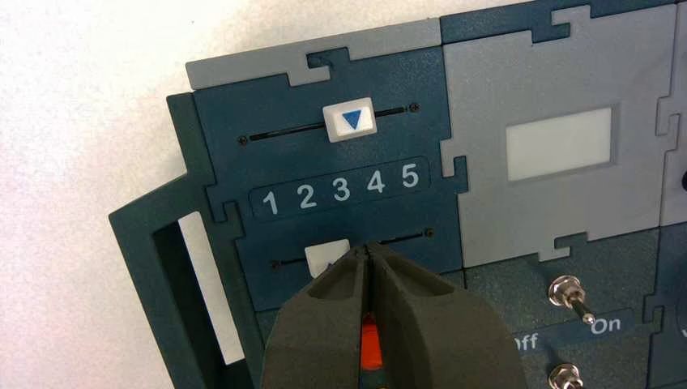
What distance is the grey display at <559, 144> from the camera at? 15.5 cm.
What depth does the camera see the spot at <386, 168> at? 14.9 cm.
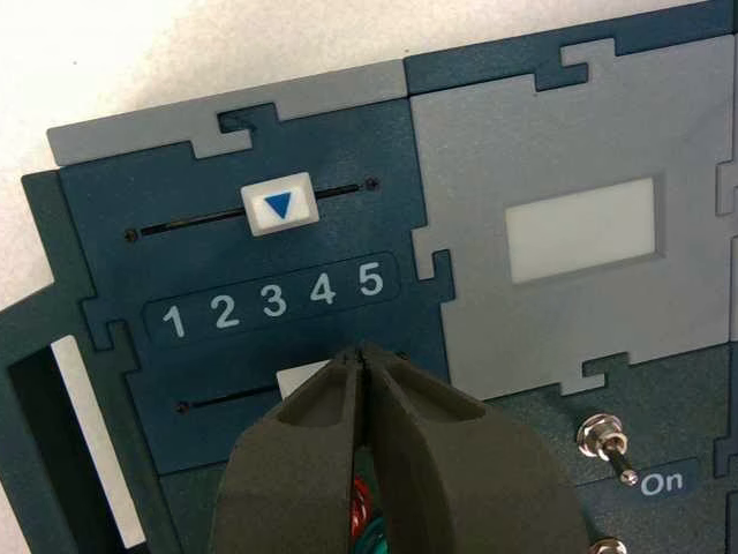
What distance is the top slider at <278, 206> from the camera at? 12.8 cm.
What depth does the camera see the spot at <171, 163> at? 13.4 cm.
